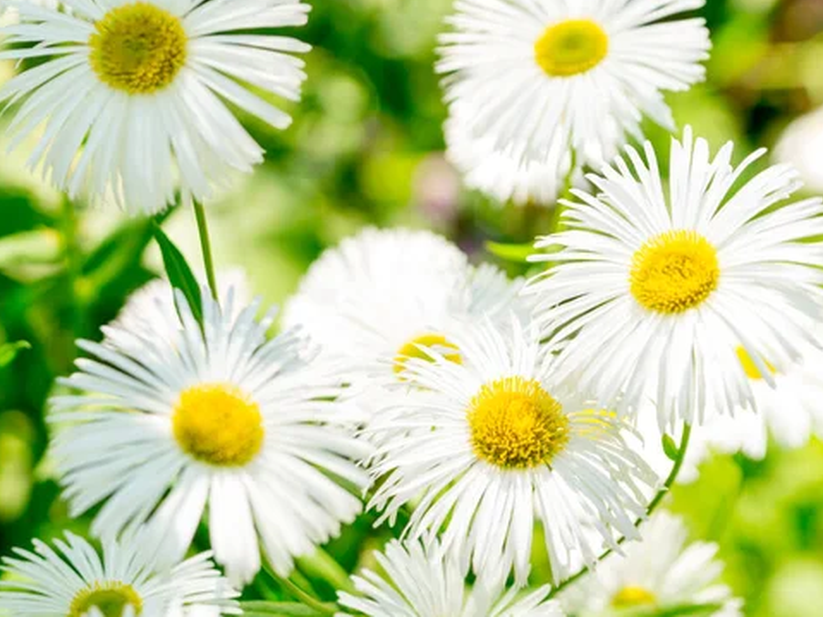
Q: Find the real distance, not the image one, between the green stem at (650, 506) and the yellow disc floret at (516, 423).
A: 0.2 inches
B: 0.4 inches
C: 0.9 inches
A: C: 0.9 inches
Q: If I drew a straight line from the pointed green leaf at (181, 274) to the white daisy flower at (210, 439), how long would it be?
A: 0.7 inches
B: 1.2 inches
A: B: 1.2 inches
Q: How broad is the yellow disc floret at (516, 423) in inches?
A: 0.5 inches
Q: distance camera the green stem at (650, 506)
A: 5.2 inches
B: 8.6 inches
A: B: 8.6 inches
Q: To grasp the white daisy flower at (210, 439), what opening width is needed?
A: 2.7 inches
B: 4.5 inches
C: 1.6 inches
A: C: 1.6 inches
